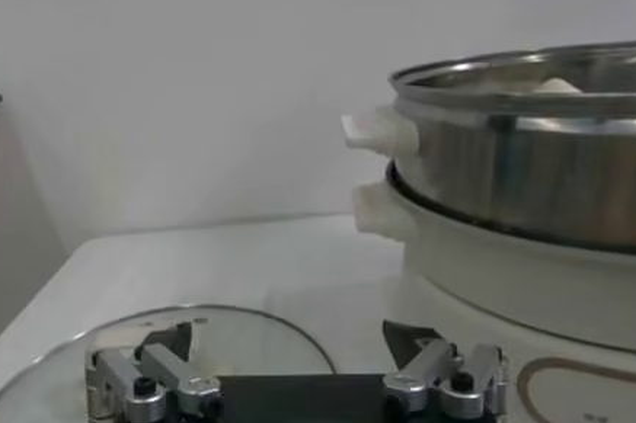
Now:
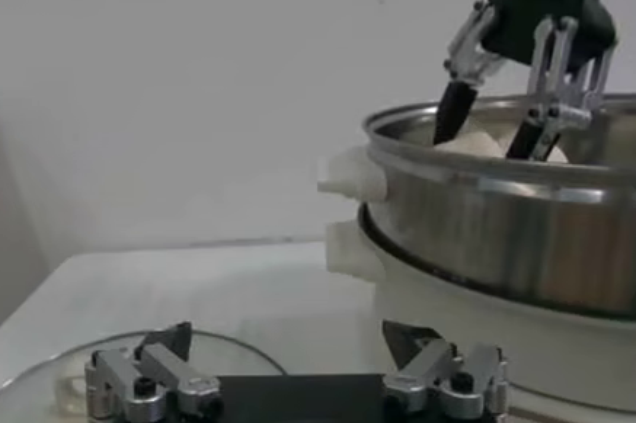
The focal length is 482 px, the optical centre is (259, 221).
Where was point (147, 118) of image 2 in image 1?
[160, 96]
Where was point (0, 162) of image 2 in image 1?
[14, 147]
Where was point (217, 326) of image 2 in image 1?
[242, 298]
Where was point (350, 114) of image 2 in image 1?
[366, 82]
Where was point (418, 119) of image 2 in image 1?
[443, 77]
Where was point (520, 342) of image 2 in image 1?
[569, 290]
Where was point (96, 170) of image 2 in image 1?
[110, 152]
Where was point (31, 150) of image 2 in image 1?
[44, 134]
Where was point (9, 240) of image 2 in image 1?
[26, 226]
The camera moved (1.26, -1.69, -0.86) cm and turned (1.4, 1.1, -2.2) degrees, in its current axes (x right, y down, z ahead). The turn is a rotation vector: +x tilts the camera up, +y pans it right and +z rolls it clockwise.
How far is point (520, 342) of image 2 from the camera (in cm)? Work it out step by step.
In image 1: (569, 290)
Lens distortion: small
Corrected for the turn = (569, 290) rotated by (-1.4, -1.1, 2.2) degrees = (554, 313)
Shift in x = 554 - 520 = 34 px
Pixels from centre = 554 - 259 = 295 px
Depth = (focal length * move right - pixels from centre * move ahead) / shift = (482 * 1.26 - 295 * (-0.86)) / 34 = (607.32 - (-253.7)) / 34 = 861.02 / 34 = 25.3 cm
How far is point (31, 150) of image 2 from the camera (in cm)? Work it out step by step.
In image 1: (44, 134)
Lens distortion: small
Corrected for the turn = (44, 134) rotated by (-1.4, -1.1, 2.2) degrees = (37, 137)
Shift in y = 137 - 150 = -13 px
Pixels from centre = 137 - 221 = -84 px
Depth = (focal length * move down - pixels from centre * move ahead) / shift = (482 * (-1.69) - (-84) * (-0.86)) / (-13) = (-814.58 - 72.24) / (-13) = -886.82 / (-13) = 68.2 cm
